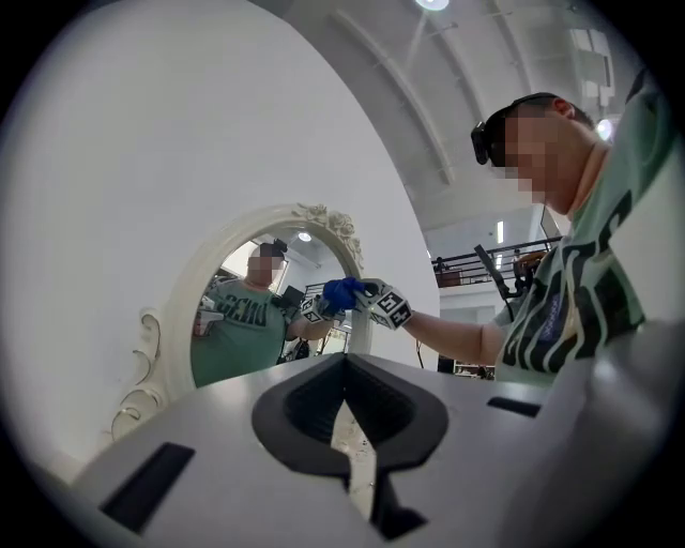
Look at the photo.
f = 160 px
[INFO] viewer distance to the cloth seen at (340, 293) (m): 0.47
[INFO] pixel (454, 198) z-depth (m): 4.14
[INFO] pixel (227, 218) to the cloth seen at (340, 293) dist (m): 0.34
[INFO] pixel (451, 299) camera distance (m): 3.79
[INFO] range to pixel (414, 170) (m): 3.99
